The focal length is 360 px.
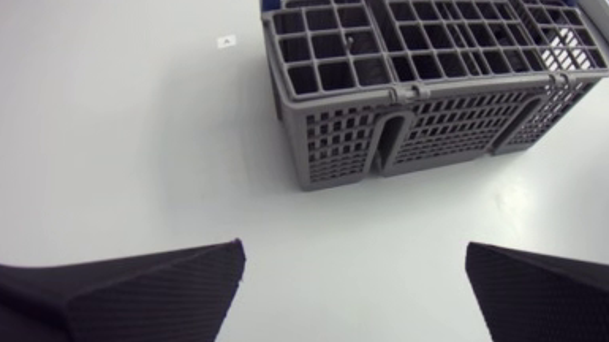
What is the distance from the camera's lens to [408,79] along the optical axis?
173mm

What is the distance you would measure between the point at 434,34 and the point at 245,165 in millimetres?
169

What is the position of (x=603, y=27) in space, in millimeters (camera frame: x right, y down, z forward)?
(398, -196, 331)

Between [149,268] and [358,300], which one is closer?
[149,268]

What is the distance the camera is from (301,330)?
229mm

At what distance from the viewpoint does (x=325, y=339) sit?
225 millimetres

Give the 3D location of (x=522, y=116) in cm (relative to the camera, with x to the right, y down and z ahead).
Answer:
(15.1, -3.8, 21.5)

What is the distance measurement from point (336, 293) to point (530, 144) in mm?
208

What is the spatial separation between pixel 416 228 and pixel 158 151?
8.54 inches

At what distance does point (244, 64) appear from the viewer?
1.047 ft

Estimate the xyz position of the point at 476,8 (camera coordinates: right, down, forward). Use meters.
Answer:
(0.102, -0.099, 0.182)

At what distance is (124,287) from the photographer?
0.185ft

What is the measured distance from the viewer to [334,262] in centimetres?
24.7

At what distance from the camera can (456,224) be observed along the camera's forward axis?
9.98 inches

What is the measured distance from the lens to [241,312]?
235 millimetres

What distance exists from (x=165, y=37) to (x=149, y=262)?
332 millimetres

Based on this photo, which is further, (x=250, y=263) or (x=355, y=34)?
(x=250, y=263)

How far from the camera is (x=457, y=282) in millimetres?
236

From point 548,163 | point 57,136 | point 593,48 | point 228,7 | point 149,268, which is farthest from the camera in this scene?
point 228,7

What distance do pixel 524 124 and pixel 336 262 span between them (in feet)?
0.556

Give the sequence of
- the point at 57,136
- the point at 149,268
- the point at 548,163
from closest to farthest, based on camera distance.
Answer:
the point at 149,268, the point at 548,163, the point at 57,136

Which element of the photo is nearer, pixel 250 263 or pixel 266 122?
pixel 250 263

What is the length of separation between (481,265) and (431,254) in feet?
0.538
